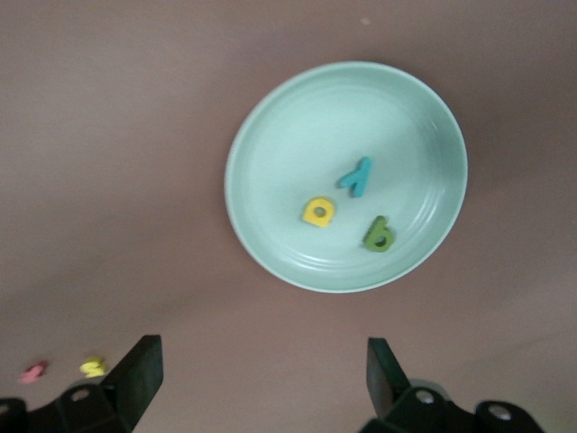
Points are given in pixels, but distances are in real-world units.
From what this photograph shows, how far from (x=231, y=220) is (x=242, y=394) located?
0.233 m

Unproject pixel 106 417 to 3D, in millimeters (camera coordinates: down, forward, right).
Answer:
(55, 95, -51)

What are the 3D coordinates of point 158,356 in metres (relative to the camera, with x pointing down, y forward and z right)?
(0.058, 0.144, -0.055)

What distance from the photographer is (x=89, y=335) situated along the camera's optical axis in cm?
38.0

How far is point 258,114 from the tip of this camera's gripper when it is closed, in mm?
169

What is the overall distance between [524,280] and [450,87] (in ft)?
0.719

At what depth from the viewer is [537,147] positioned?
0.302 meters

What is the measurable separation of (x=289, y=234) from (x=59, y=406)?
0.778 feet

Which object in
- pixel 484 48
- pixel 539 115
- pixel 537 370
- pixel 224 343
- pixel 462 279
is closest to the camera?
pixel 484 48

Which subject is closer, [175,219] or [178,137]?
[178,137]

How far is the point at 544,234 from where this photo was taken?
33.8 centimetres

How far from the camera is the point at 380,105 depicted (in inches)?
10.92

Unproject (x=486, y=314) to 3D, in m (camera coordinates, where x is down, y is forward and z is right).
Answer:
(0.105, 0.377, 0.213)

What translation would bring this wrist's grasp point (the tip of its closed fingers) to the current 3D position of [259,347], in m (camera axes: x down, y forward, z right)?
(0.086, 0.228, -0.025)

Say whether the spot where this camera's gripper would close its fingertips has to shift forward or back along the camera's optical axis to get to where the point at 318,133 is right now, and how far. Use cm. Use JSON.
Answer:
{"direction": "forward", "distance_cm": 12.4}

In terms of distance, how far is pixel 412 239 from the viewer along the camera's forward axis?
0.323 metres

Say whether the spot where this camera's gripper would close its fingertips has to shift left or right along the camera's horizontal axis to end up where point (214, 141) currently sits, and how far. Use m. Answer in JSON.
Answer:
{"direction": "left", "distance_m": 0.054}

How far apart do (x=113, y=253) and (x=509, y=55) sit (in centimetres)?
38.8

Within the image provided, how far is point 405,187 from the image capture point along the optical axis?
31.0 centimetres

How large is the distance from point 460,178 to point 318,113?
5.10 inches

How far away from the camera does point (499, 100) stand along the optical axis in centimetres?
28.6

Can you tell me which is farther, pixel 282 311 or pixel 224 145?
pixel 282 311

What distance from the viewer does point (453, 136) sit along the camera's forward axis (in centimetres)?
27.5

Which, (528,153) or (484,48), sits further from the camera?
(528,153)

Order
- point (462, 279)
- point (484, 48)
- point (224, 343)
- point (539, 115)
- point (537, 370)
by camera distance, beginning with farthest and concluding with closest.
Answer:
point (537, 370) > point (224, 343) > point (462, 279) > point (539, 115) > point (484, 48)

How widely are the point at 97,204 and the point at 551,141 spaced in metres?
0.407

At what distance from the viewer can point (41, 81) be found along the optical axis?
274mm
